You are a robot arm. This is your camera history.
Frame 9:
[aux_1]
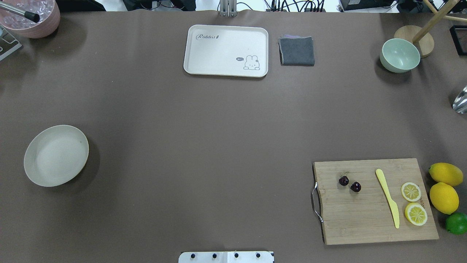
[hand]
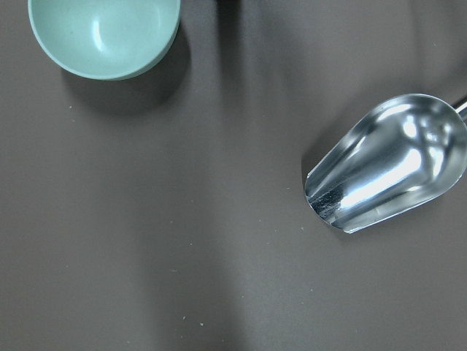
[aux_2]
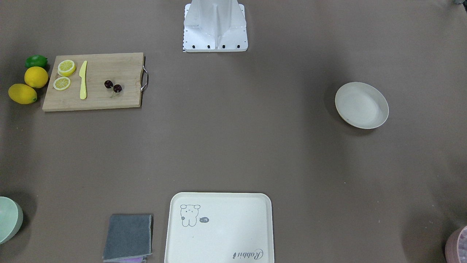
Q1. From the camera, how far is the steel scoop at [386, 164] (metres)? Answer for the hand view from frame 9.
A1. about 0.308 m

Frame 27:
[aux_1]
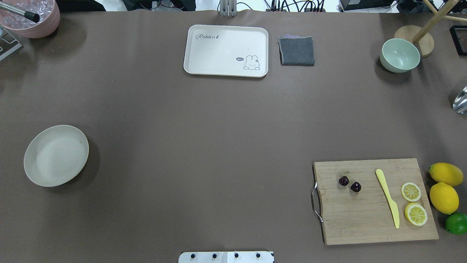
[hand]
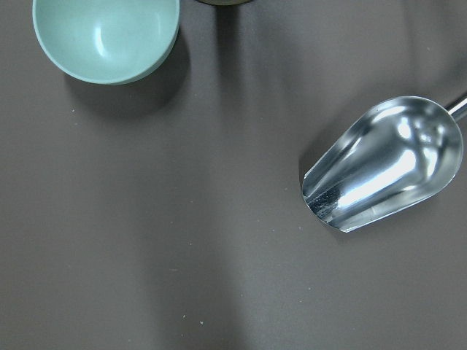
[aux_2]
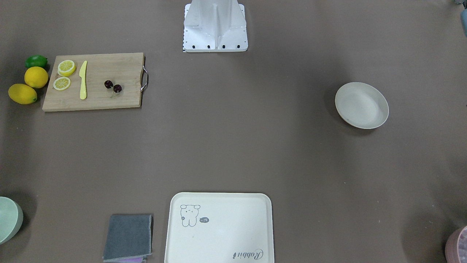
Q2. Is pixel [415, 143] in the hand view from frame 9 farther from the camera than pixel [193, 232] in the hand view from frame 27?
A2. no

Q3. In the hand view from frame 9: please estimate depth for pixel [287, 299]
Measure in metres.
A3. about 0.340 m

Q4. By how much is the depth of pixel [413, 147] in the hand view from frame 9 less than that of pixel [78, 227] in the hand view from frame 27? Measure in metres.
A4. 0.051 m

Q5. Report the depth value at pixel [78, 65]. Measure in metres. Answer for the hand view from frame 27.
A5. about 0.314 m

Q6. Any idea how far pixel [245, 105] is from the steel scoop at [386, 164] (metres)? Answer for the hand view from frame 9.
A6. about 0.145 m

